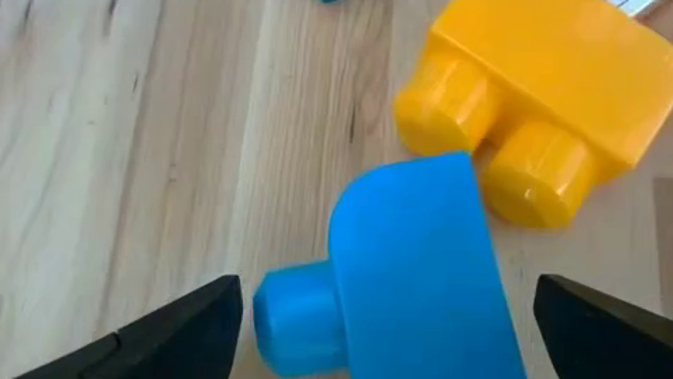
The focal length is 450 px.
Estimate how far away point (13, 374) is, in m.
0.122
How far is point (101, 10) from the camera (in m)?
0.149
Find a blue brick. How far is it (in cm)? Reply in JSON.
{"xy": [415, 298], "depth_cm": 9.9}
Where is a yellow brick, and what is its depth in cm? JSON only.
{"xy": [548, 88], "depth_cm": 11.3}
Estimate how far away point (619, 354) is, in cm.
7.9
